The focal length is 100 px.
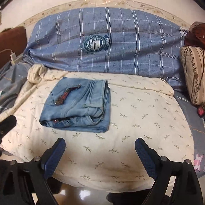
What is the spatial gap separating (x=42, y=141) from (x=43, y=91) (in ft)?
0.865

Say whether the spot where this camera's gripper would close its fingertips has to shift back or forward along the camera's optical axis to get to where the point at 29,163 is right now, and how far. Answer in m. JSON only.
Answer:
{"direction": "back", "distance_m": 0.072}

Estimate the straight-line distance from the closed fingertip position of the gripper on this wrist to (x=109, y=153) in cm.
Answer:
13.3

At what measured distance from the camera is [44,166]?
0.183 ft

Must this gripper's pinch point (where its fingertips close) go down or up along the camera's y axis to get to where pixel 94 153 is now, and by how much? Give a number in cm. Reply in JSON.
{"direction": "down", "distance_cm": 8.5}

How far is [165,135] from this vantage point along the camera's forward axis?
24.9 centimetres

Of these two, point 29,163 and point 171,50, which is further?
point 171,50

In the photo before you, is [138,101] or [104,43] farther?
[104,43]

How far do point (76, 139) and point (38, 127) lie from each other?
0.468 feet

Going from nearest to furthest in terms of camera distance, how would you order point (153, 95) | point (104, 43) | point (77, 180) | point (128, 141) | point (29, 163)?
1. point (29, 163)
2. point (77, 180)
3. point (128, 141)
4. point (153, 95)
5. point (104, 43)

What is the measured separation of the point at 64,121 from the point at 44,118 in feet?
0.200

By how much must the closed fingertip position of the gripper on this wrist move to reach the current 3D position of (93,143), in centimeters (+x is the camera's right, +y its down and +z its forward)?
(-2.1, 6.3, 11.8)

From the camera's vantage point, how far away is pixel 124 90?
39.7 cm

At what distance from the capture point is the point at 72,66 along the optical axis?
1.690 ft

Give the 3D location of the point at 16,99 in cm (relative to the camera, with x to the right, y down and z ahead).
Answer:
(-43.2, -2.9, 34.2)

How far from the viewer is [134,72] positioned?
47.2cm

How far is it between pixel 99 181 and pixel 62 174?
99 mm

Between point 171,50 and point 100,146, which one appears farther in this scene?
point 171,50

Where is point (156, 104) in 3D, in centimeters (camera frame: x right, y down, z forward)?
(21.0, 0.2, 33.6)

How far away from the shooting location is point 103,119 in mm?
271

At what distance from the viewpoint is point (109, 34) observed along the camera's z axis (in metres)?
0.445

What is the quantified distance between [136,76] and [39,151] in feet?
1.723

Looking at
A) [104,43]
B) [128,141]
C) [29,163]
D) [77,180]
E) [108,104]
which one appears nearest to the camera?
[29,163]

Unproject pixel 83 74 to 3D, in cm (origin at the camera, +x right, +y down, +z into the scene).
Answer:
(-10.0, -14.7, 48.6)

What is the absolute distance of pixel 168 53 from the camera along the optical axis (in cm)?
42.7

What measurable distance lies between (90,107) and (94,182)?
0.202 m

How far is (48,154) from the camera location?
7.1 centimetres
